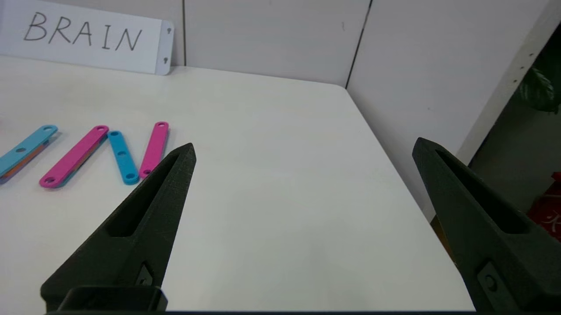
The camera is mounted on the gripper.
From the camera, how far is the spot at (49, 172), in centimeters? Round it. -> 32cm
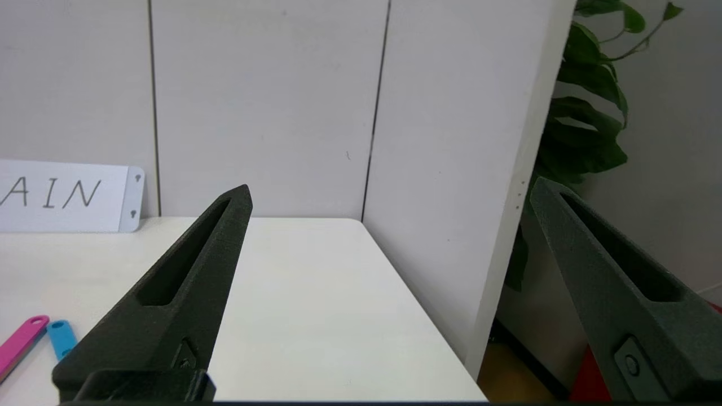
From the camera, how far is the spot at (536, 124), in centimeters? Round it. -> 39cm
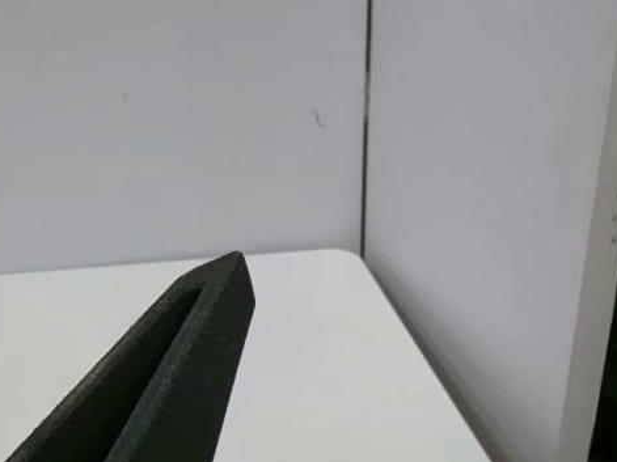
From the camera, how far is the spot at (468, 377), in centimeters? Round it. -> 70cm
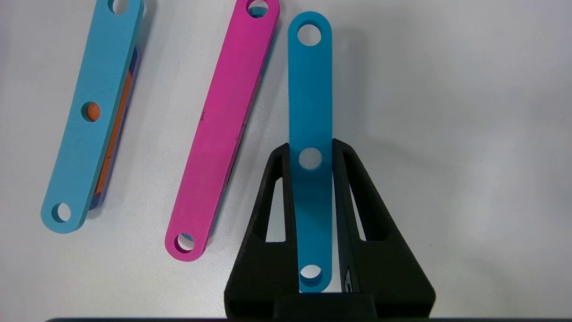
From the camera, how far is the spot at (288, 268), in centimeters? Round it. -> 8cm
